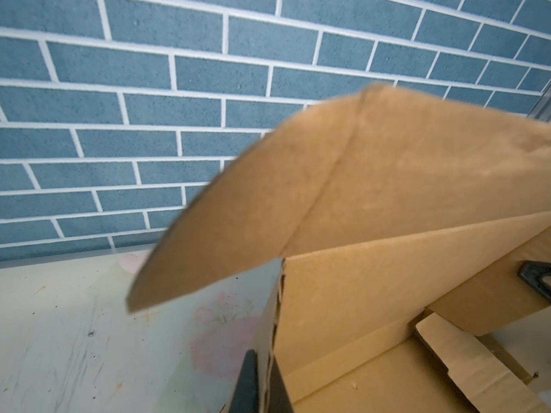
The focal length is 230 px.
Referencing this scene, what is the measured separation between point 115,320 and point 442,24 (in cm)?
60.6

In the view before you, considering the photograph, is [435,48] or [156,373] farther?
[435,48]

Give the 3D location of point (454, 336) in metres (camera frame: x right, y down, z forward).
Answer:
(0.194, 0.132, 0.258)

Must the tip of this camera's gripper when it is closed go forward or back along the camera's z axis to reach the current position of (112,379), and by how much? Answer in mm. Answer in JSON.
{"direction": "forward", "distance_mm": 128}

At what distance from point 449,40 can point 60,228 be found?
2.190 feet

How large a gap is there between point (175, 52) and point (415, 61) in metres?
0.366

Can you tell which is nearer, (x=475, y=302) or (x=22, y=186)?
(x=475, y=302)

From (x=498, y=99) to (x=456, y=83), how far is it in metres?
0.143

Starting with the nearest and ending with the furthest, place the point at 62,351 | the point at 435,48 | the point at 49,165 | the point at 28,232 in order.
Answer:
the point at 62,351
the point at 49,165
the point at 28,232
the point at 435,48

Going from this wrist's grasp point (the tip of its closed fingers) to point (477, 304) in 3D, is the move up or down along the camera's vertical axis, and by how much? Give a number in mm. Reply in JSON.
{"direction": "down", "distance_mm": 35}

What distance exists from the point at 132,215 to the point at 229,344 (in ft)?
0.814

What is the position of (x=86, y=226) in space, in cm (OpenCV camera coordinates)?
(-30.1, 3.0, 34.4)

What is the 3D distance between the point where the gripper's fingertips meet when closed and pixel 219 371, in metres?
0.199

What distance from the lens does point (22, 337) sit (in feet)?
0.761

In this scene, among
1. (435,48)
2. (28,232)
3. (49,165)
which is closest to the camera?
(49,165)

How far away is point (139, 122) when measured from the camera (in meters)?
0.301

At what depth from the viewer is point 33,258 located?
1.082 feet

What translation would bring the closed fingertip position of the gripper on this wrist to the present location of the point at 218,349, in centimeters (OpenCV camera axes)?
(-6.0, 10.2, 17.1)

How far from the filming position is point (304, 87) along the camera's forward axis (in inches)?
14.22

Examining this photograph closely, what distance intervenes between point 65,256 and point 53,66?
9.97 inches

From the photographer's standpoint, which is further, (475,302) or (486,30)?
(486,30)

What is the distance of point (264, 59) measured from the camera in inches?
12.62

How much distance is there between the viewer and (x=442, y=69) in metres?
0.438

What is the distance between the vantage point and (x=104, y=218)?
34.9 cm

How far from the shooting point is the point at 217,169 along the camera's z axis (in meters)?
0.376

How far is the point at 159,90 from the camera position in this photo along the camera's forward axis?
0.293 metres

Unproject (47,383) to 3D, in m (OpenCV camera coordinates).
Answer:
(-0.233, 0.168, 0.204)
